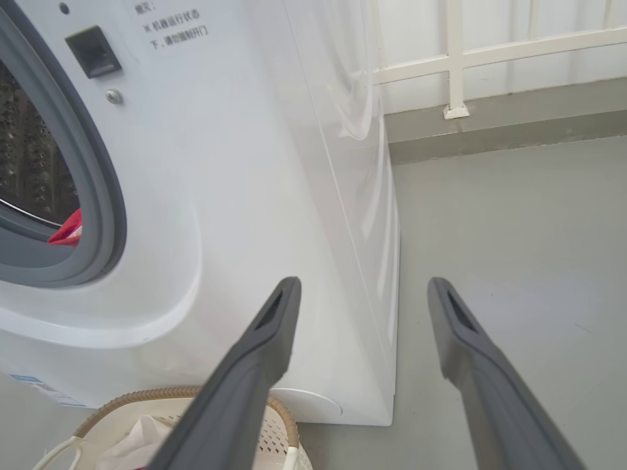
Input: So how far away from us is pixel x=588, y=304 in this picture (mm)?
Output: Close to 429 millimetres.
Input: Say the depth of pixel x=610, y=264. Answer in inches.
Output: Looks like 18.3 inches.
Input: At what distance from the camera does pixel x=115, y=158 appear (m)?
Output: Close to 0.214 metres.
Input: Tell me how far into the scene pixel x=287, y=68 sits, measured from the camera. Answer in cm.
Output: Maybe 15.5 centimetres.
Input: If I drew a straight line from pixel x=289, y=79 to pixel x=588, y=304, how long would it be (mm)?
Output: 538 millimetres or so.
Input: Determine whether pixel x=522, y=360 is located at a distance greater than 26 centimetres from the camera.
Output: Yes.
